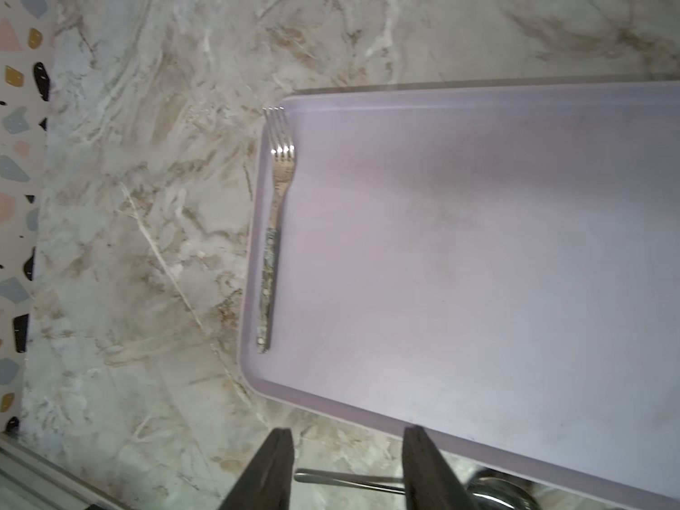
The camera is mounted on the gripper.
If this photo were flipped horizontally, which side would the lilac tray @ (x=533, y=253) be on, left or right? Answer: Left.
Suppose the planner mirrors the frame horizontally. Which side, right or left, holds the lilac tray @ (x=533, y=253)? Answer: Left.
